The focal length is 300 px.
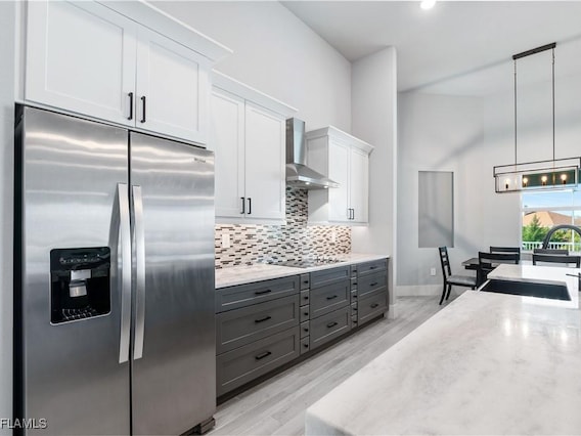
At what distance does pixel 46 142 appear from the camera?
1.33m

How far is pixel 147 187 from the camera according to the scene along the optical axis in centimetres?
164

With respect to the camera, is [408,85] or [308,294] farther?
[408,85]

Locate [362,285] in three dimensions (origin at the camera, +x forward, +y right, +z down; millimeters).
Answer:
(3647, 899, 829)

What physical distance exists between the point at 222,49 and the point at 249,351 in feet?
7.12

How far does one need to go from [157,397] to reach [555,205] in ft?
20.8

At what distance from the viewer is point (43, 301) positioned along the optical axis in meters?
1.32

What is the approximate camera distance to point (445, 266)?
17.8 ft

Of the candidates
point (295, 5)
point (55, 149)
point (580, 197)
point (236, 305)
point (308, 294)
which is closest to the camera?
point (55, 149)

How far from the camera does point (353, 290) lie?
11.5 ft

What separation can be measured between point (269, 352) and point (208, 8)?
10.2 ft

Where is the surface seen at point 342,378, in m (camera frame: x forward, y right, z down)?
(2.58, 0.46, 1.40)

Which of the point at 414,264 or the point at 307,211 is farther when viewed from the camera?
the point at 414,264

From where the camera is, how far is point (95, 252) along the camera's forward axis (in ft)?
4.77

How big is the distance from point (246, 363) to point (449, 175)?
5.30 metres

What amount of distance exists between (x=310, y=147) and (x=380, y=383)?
11.3ft

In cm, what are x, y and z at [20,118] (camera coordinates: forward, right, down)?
(133, -115, -43)

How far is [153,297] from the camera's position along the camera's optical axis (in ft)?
5.39

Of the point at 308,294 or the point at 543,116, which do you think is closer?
the point at 308,294

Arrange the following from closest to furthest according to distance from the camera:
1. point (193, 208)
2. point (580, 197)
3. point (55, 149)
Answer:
point (55, 149), point (193, 208), point (580, 197)

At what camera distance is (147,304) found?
1.61 m

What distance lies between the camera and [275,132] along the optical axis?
2.95 meters

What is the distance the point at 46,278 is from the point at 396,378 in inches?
56.9
